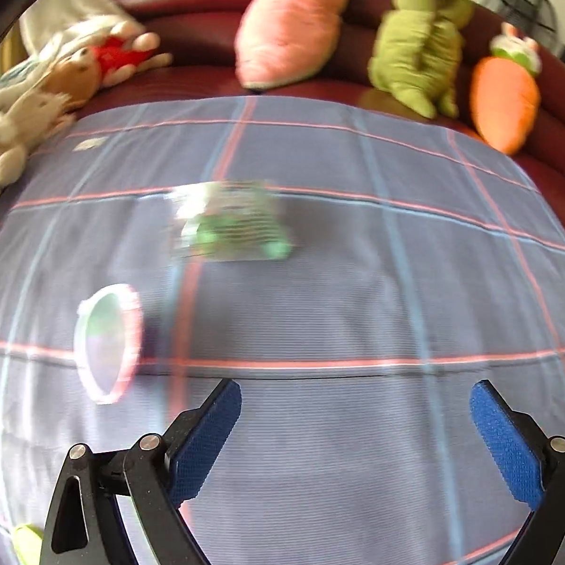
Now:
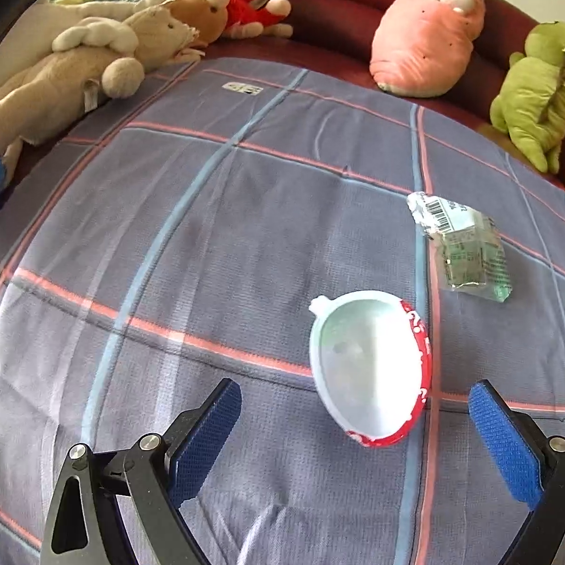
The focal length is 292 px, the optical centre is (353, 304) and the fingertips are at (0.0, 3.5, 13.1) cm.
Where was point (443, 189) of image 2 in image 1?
[237, 169]
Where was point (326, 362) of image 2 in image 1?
[91, 347]
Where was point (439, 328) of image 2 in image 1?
[194, 301]
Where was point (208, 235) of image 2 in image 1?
[49, 277]
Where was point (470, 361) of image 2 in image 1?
[221, 327]
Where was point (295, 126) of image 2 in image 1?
[117, 165]
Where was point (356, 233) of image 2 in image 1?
[139, 241]
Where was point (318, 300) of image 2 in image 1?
[83, 303]
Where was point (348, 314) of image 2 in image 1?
[106, 309]
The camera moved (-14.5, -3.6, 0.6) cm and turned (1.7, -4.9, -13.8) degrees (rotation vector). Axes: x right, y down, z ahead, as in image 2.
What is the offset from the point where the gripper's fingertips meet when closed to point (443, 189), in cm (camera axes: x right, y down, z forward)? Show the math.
In image 1: (237, 169)
Lens distortion: too large to triangulate
Estimated depth ≈ 26.0 cm
Right of the camera ≈ 8.8 cm
Down from the camera ≈ -11.3 cm
From the fingertips = (right, down, depth) - fingertips = (8.8, -11.3, 26.0) - (0.0, 3.5, 13.1) = (8.8, -14.8, 12.9) cm
Would the fingertips close on that exact spot? no
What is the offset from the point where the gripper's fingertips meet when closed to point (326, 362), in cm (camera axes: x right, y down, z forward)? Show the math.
In image 1: (91, 347)
Lens distortion: too large to triangulate
Estimated depth ≈ 13.6 cm
Right of the camera = (x - centre x) × depth / focal length = (326 - 353) × 13.6 / 292 = -1.3 cm
Down from the camera = (y - centre y) × depth / focal length = (362 - 304) × 13.6 / 292 = 2.7 cm
From the fingertips = (right, down, depth) - fingertips = (-1.3, 2.7, 13.6) - (0.0, 3.5, 13.1) = (-1.3, -0.8, 0.5) cm
Would the fingertips close on that exact spot? maybe
